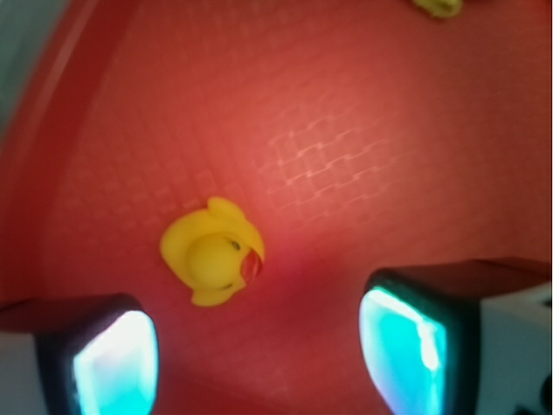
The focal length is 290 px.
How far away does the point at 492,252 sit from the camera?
0.123 m

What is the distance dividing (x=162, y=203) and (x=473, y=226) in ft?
0.448

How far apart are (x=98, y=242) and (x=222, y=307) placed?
0.059m

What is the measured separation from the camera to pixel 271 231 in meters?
0.119

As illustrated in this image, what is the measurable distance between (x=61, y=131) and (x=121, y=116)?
0.025 m

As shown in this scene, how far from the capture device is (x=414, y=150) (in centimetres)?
12.2

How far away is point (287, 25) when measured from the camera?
4.75 inches

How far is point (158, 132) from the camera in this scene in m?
0.119

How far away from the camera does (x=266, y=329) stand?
11.8 cm

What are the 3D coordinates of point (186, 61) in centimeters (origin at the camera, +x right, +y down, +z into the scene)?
(-3.3, -6.4, 11.9)

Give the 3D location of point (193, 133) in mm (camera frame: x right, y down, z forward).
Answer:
(-29, -33, 119)

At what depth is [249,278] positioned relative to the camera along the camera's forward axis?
0.116 m

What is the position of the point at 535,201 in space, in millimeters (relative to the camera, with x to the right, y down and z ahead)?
(130, -5, 124)

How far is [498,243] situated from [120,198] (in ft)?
0.555

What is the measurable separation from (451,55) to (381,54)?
0.114ft

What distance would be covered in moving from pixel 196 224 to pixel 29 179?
70mm

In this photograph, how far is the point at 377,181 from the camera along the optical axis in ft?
0.398

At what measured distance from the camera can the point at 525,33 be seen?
0.409 feet
